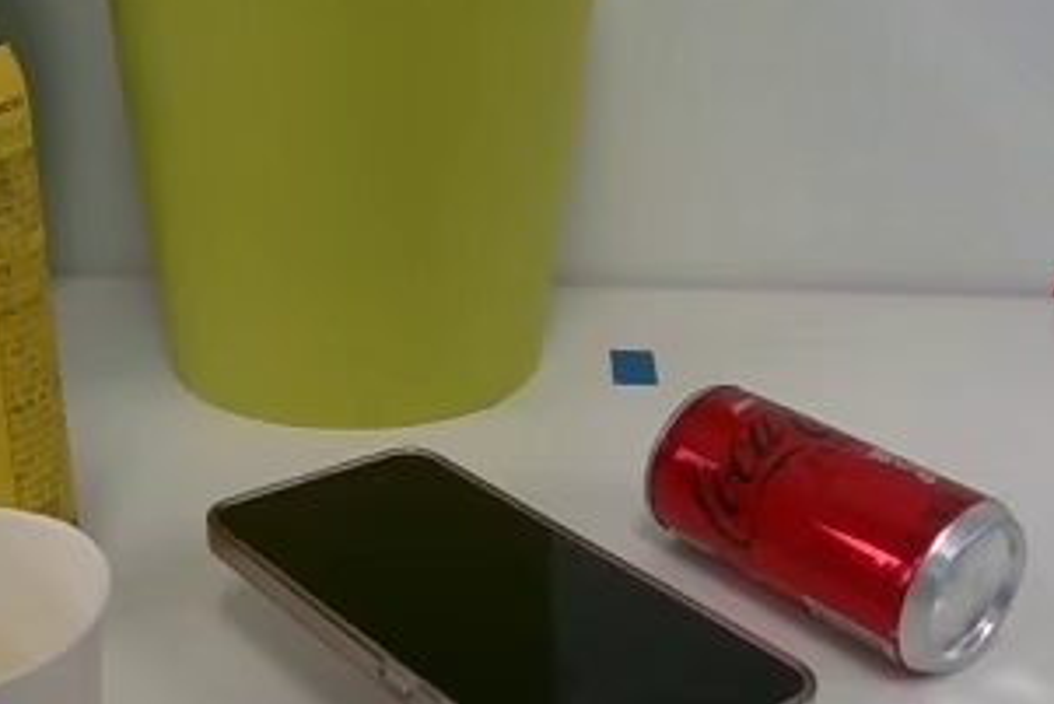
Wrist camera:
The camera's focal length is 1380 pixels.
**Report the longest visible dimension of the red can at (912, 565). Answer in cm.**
11.4cm

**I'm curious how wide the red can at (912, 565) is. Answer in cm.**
5.0cm

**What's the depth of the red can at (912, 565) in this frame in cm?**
36.6cm

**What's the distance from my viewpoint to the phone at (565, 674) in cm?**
32.2cm

